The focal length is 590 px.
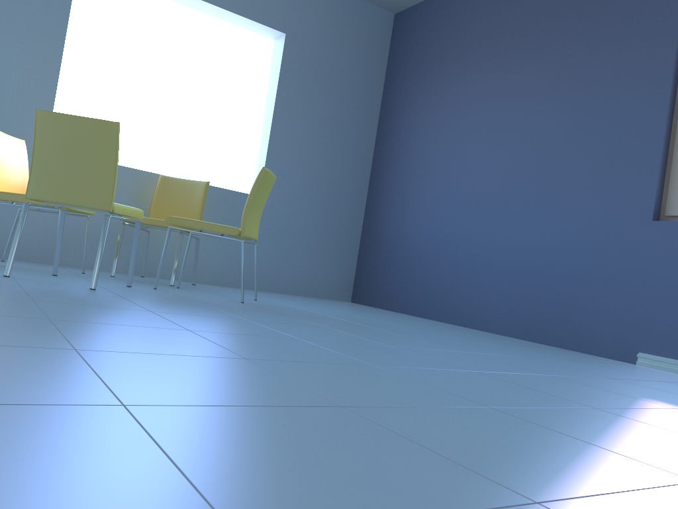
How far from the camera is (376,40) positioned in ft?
16.3

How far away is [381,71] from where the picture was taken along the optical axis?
5009 mm

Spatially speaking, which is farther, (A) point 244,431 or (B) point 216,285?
(B) point 216,285

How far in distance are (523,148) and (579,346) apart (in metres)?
1.27

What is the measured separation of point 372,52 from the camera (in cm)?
495

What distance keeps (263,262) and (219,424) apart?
3.78 metres

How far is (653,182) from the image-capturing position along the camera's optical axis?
2.93m

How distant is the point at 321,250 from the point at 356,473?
4143 millimetres

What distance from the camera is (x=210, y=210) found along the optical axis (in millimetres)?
4250

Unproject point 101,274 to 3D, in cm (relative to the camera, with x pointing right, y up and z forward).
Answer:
(-142, -12, 352)

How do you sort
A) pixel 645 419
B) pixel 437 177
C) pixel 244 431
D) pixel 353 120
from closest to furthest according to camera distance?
pixel 244 431
pixel 645 419
pixel 437 177
pixel 353 120

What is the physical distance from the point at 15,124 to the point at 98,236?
0.83 meters

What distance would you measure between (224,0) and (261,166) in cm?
120

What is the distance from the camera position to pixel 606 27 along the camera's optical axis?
328 cm

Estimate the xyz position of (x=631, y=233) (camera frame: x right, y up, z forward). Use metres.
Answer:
(1.49, 0.11, 2.99)

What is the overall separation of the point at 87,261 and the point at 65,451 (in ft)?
11.5

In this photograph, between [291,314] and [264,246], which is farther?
[264,246]

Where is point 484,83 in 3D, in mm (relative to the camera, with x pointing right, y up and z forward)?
(996, 1168, 4022)

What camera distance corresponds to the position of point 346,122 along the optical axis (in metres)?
4.84

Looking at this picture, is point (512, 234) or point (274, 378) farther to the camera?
point (512, 234)

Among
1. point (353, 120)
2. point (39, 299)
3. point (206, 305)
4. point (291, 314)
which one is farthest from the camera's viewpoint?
point (353, 120)

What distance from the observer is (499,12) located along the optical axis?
400 cm

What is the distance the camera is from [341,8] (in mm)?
4761
